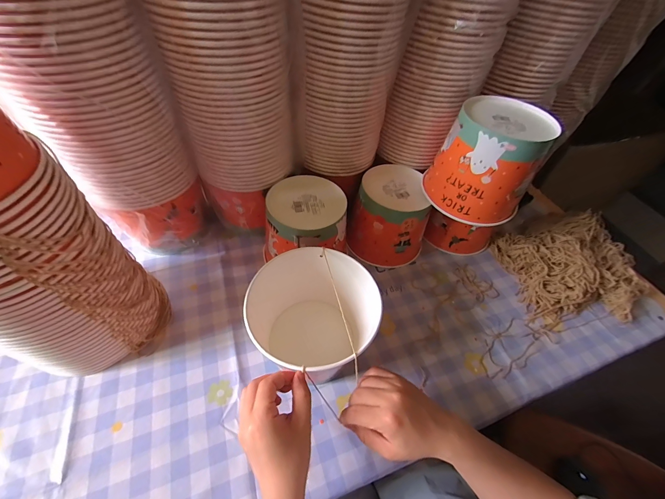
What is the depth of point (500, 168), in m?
0.36
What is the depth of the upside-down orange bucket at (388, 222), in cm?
53.0
